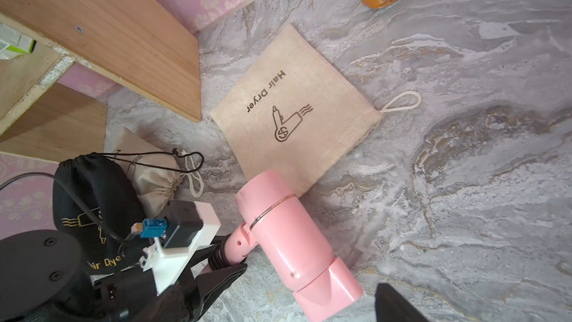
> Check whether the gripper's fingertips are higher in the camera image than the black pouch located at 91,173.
nope
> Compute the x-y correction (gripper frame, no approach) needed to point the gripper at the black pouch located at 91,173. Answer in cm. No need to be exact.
left 31 centimetres / down 7 centimetres
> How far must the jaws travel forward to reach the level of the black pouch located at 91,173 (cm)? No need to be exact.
26 centimetres
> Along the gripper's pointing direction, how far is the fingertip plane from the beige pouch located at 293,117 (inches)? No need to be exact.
11 inches
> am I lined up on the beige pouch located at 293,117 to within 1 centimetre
nope
